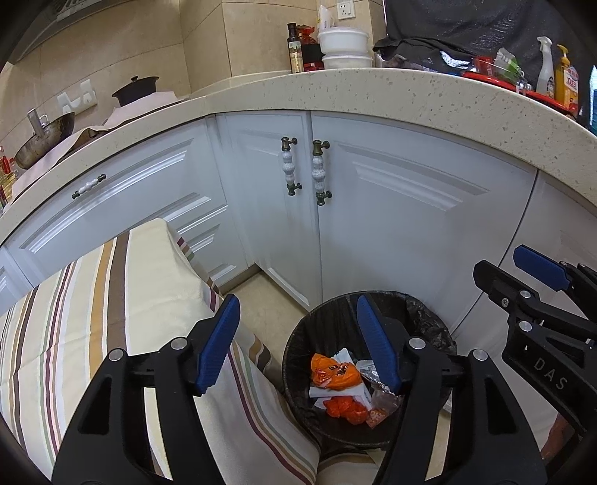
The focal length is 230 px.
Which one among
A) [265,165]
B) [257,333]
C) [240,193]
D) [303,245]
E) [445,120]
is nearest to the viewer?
[445,120]

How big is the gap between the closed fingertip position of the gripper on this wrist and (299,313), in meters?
0.779

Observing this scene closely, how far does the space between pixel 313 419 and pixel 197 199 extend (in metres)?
0.675

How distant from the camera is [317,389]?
0.339 metres

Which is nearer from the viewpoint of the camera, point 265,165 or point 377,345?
point 377,345

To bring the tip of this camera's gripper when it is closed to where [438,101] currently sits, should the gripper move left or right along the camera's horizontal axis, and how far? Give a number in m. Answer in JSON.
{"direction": "right", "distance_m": 0.136}

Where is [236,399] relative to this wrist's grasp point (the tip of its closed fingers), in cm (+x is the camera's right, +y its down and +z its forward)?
(-5.3, 10.0, 2.7)

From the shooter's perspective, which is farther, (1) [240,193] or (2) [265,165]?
(1) [240,193]

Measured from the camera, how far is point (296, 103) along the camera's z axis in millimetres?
313

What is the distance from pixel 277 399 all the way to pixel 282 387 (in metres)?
0.057

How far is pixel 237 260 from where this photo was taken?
91.1 centimetres

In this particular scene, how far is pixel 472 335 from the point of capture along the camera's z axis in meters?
0.284

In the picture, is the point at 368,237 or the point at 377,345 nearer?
the point at 377,345

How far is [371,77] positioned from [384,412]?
1.528ft

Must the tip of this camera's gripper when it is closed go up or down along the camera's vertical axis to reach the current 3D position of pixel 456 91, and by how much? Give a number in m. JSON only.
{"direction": "up", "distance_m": 0.173}

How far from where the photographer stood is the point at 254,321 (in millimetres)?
861

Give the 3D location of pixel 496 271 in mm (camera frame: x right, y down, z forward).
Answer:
(119, 18, 100)

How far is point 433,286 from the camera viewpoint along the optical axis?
1.053 feet

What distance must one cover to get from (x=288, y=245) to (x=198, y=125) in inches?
17.43

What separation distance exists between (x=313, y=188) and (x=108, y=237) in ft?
1.949

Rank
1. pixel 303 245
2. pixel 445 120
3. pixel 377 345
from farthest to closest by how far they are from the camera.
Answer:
pixel 303 245 > pixel 445 120 > pixel 377 345

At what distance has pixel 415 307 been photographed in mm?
348

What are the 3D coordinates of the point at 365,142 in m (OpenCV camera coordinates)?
(0.093, -0.138, 0.294)

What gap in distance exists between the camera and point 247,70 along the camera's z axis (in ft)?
2.051

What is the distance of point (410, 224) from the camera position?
30.6 centimetres

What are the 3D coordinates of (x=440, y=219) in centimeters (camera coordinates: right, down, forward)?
(18.6, -2.9, 26.3)
